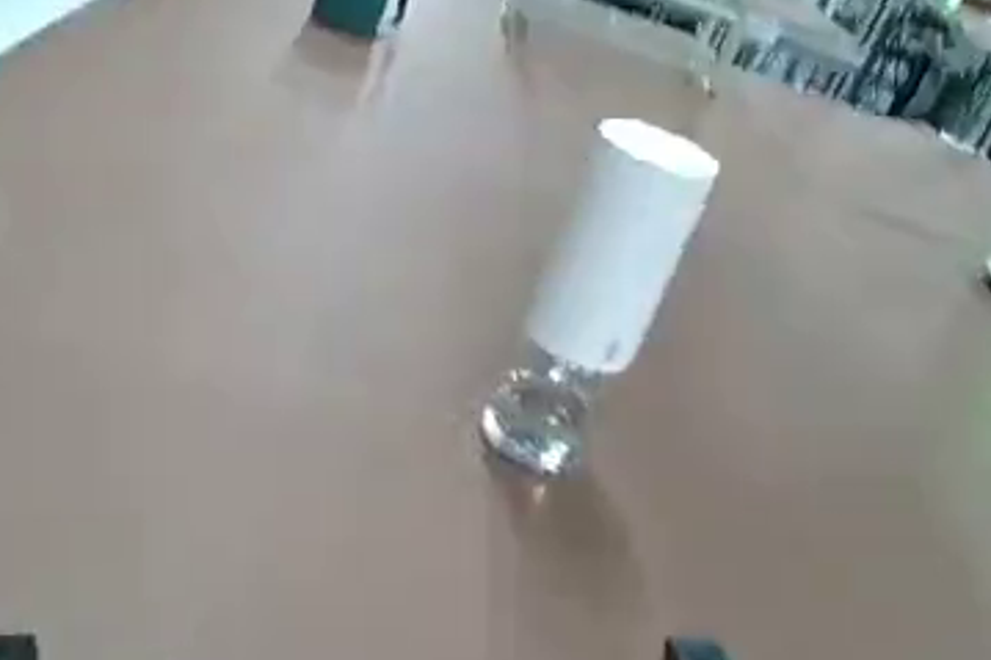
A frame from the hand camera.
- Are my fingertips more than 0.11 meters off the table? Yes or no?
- yes
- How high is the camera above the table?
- about 0.322 meters
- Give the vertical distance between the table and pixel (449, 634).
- about 0.000 meters
